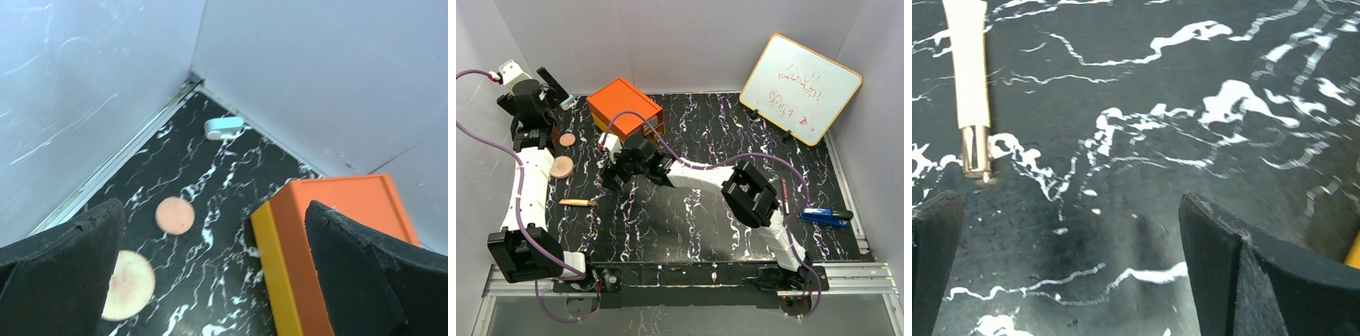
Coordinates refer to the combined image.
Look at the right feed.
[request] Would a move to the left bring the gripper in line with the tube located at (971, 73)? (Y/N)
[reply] Y
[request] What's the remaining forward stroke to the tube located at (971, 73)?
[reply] Still 4.7 in.
